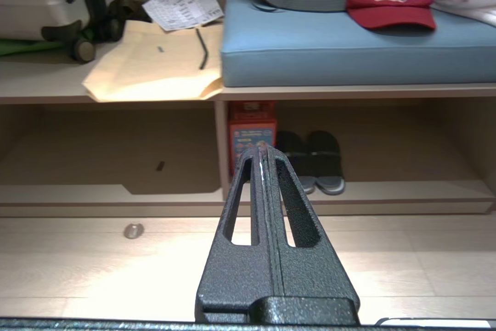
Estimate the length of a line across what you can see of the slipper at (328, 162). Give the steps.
Real size ≈ 10.3 cm
Edge pixels: (310, 165), (341, 160)
Apparent size = √((341 - 310)² + (165 - 160)²) = 31 px
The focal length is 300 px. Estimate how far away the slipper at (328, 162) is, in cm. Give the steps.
Distance from the camera = focal length × real size / apparent size = 300 × 10.3 / 31 = 99.7 cm
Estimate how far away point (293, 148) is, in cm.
98.2
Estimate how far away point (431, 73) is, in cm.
63.2
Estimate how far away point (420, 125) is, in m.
1.111
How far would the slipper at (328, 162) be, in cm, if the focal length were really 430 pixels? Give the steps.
Distance from the camera = focal length × real size / apparent size = 430 × 10.3 / 31 = 142.9 cm
